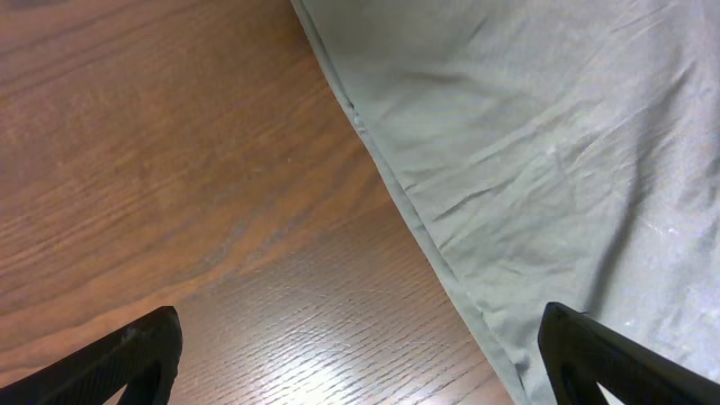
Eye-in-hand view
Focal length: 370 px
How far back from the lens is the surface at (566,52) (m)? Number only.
0.266

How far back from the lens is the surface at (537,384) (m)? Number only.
0.273

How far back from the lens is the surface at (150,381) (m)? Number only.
0.087

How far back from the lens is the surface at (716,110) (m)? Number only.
0.269

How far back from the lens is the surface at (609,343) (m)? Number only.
0.072

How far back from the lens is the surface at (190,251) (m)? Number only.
0.271

